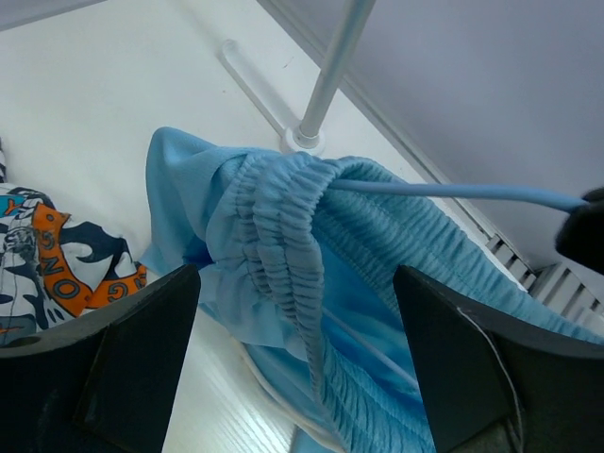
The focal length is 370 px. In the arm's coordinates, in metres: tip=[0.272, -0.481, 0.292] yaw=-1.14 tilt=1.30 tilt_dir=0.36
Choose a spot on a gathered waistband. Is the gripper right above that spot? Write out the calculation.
Gathered waistband: at (283, 236)
Spot straight below the gripper: (298, 277)
Offset right in the image ≈ -0.011 m
Offset up in the image ≈ 0.009 m
Image right, in the arm's axes = (cos(yaw), sin(yaw)) = (cos(-1.14), sin(-1.14)) = (0.418, -0.909)
Image up, in the arm's axes = (-sin(yaw), cos(yaw)) = (0.909, 0.418)
Move = offset right × image right + offset up × image up = -0.011 × (0.418, -0.909) + 0.009 × (0.909, 0.418) = (0.004, 0.014) m
Goal = tip + move = (0.272, -0.481) + (0.004, 0.014) = (0.276, -0.467) m
Length of the move = √(0.004² + 0.014²) = 0.015 m
Lined up (within 0.02 m)? 0.015 < 0.02, so yes
